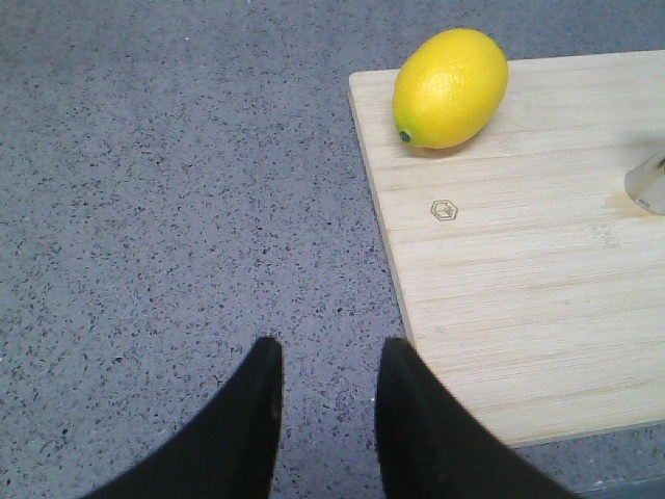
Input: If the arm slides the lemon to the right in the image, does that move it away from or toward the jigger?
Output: toward
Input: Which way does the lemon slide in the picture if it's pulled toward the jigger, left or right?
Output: right
